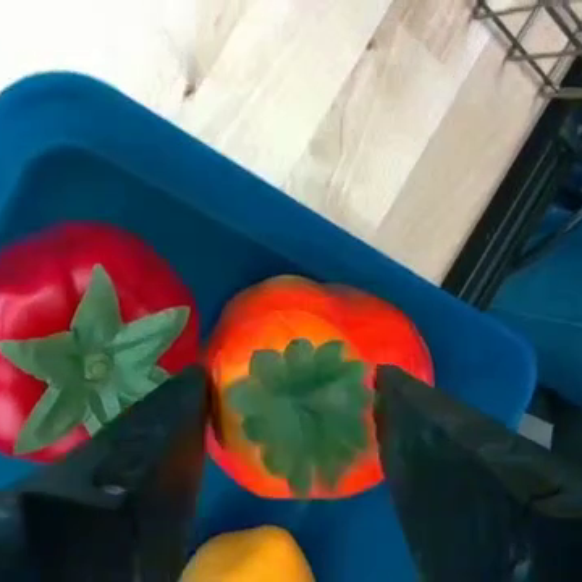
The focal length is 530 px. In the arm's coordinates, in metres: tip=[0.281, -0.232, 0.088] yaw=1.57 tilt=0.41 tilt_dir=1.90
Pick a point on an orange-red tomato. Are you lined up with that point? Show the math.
Orange-red tomato: pixel (303, 411)
Going straight down, the gripper lands at: (274, 387)
Error right in the image ≈ -0.002 m
Error up in the image ≈ 0.002 m
Image right, in the arm's axes = (cos(yaw), sin(yaw)) = (cos(1.57), sin(1.57)) = (0.001, 1.000)
Image up, in the arm's axes = (-sin(yaw), cos(yaw)) = (-1.000, 0.001)
Move = error right · image right + error up · image up = -0.002 · (0.001, 1.000) + 0.002 · (-1.000, 0.001) = (-0.002, -0.002) m
New position = tip + move = (0.281, -0.232) + (-0.002, -0.002) = (0.279, -0.234) m
Distance to move = √((-0.002)² + (-0.002)²) = 0.003 m
Lined up (within 0.02 m)? 0.003 < 0.02, so yes
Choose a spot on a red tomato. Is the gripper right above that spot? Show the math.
Red tomato: pixel (68, 346)
Going straight down, the gripper lands at: (274, 387)
Error right in the image ≈ -0.038 m
Error up in the image ≈ 0.005 m
Image right, in the arm's axes = (cos(yaw), sin(yaw)) = (cos(1.57), sin(1.57)) = (0.001, 1.000)
Image up, in the arm's axes = (-sin(yaw), cos(yaw)) = (-1.000, 0.001)
Move = error right · image right + error up · image up = -0.038 · (0.001, 1.000) + 0.005 · (-1.000, 0.001) = (-0.005, -0.038) m
New position = tip + move = (0.281, -0.232) + (-0.005, -0.038) = (0.276, -0.270) m
Distance to move = √((-0.005)² + (-0.038)²) = 0.038 m
Lined up (within 0.02 m)? 0.038 ≥ 0.02, so no
